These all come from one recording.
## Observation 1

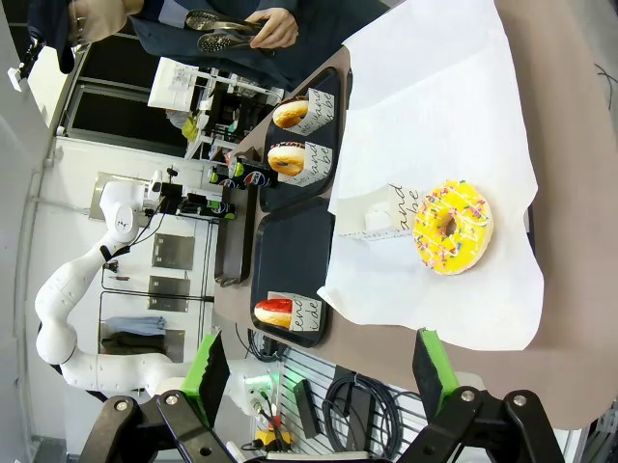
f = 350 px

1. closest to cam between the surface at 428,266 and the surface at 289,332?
the surface at 428,266
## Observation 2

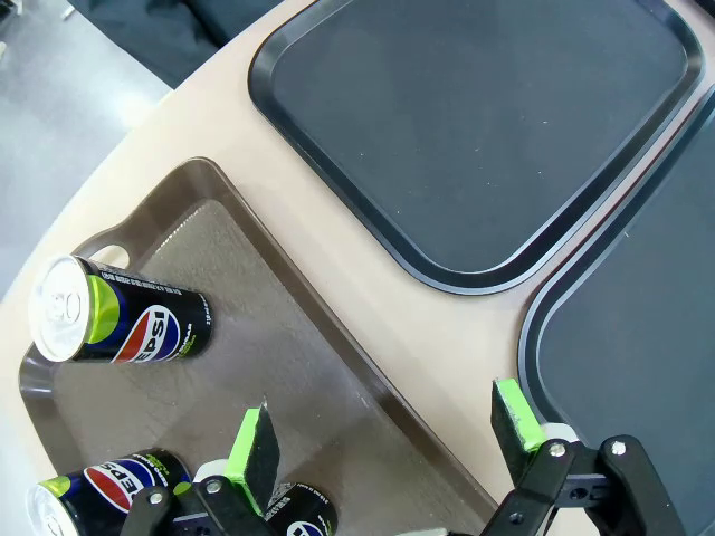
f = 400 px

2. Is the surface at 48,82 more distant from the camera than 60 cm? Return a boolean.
true
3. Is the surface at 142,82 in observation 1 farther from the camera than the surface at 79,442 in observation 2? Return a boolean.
true
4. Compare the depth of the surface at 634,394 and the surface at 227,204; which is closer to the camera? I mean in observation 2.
the surface at 634,394
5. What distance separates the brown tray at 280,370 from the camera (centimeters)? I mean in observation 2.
approximately 24.9 cm
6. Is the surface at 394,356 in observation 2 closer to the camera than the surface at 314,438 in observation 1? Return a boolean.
true
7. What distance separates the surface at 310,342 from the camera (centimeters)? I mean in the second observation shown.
approximately 24.8 cm
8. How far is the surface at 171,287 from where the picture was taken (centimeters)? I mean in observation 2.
approximately 22.1 cm
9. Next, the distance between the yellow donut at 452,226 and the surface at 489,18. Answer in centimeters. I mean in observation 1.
approximately 23.3 cm
